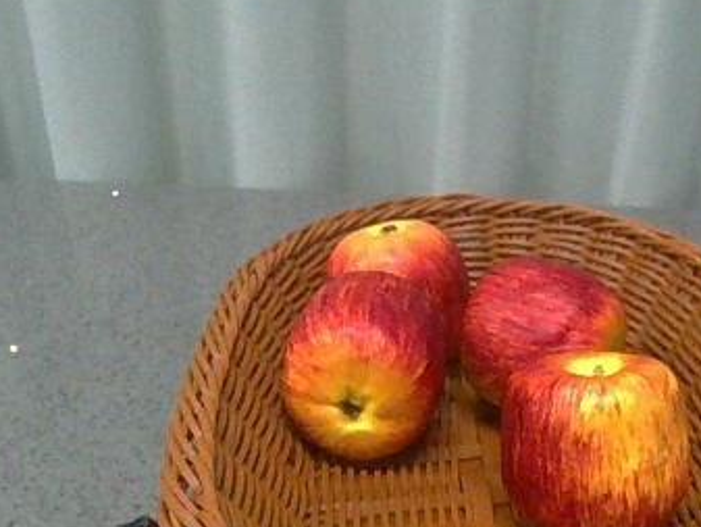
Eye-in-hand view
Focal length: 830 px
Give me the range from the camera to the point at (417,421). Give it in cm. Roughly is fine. 32 cm
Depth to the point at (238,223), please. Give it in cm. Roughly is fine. 61 cm
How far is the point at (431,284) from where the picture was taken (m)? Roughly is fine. 0.36 m
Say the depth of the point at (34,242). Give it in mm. 582 mm
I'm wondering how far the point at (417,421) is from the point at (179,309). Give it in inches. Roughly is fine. 8 in
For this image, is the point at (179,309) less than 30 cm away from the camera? no
